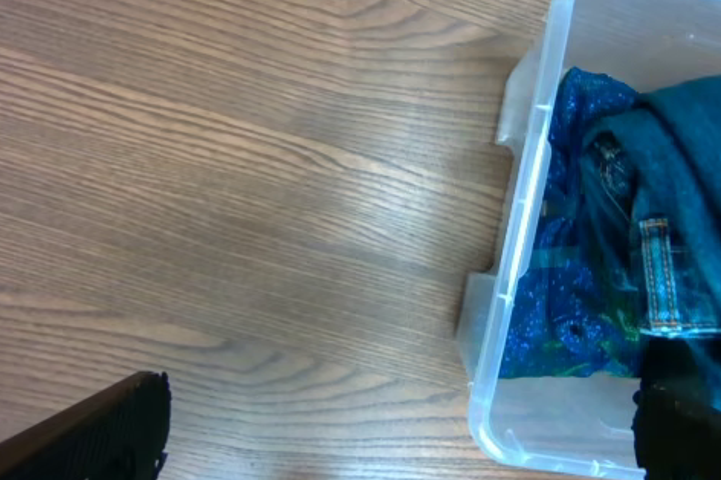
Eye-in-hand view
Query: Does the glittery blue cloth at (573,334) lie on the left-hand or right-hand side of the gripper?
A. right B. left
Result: A
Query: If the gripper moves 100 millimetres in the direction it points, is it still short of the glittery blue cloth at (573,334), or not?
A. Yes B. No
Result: A
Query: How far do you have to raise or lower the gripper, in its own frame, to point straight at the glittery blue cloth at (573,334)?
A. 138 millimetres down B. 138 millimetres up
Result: A
